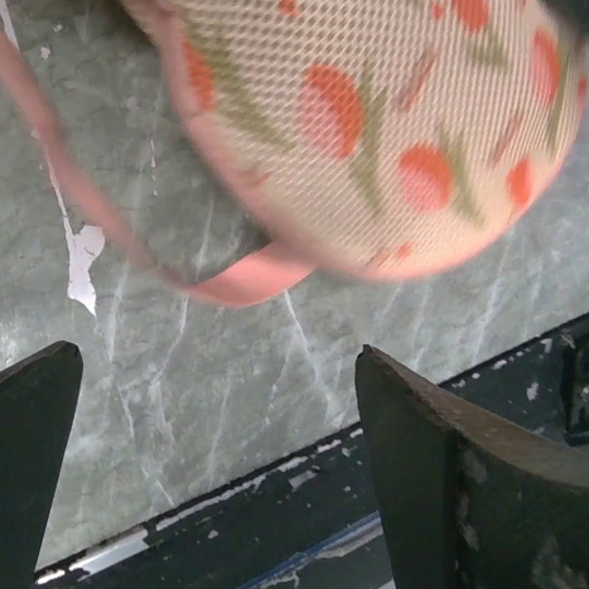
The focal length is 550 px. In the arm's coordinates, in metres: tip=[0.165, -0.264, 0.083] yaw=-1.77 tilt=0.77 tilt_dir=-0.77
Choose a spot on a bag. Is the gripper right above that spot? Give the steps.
Bag: at (379, 100)
Where the gripper would land: (136, 291)
Gap right in the picture ≈ 0.063 m
Gap up in the picture ≈ 0.070 m
Picture right, in the arm's axes = (cos(yaw), sin(yaw)) = (cos(-1.77), sin(-1.77)) = (-0.198, -0.980)
Picture up, in the arm's axes = (-sin(yaw), cos(yaw)) = (0.980, -0.198)
Move = gap right × picture right + gap up × picture up = 0.063 × (-0.198, -0.980) + 0.070 × (0.980, -0.198) = (0.056, -0.076) m
Target = tip + move = (0.165, -0.264) + (0.056, -0.076) = (0.221, -0.340) m
Length of the move = √(0.056² + (-0.076)²) = 0.094 m
Lined up (within 0.02 m)? 0.094 ≥ 0.02, so no
